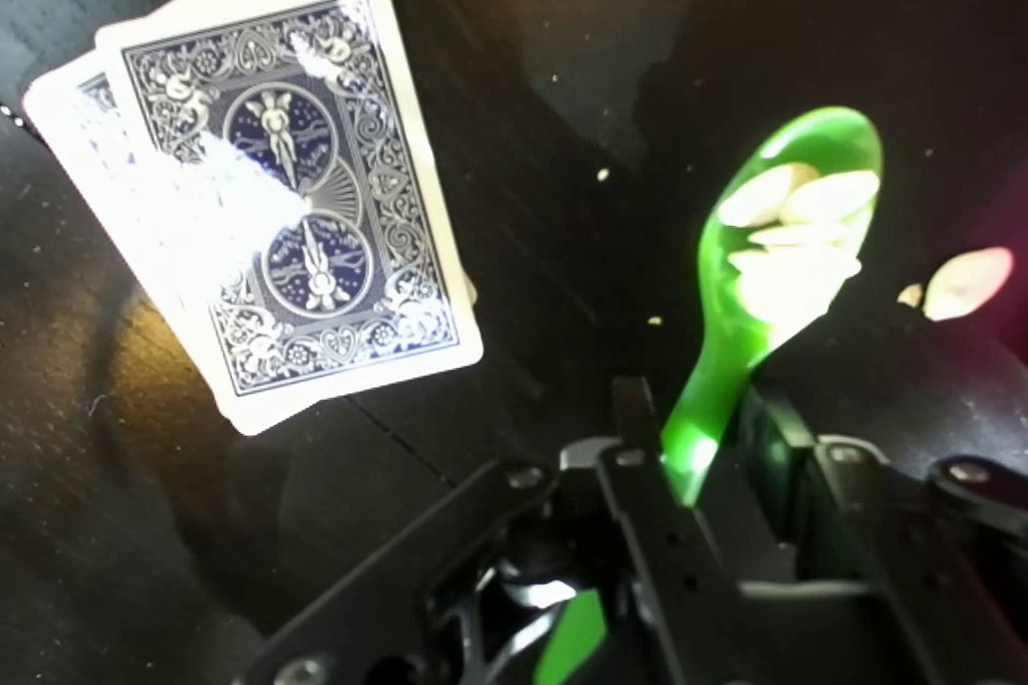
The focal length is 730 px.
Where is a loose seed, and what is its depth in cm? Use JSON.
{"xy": [968, 283], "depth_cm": 17.0}
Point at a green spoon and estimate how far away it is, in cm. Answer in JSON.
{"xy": [723, 365], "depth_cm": 15.7}
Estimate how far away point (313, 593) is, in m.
0.185
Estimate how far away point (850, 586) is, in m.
0.098
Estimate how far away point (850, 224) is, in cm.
14.7
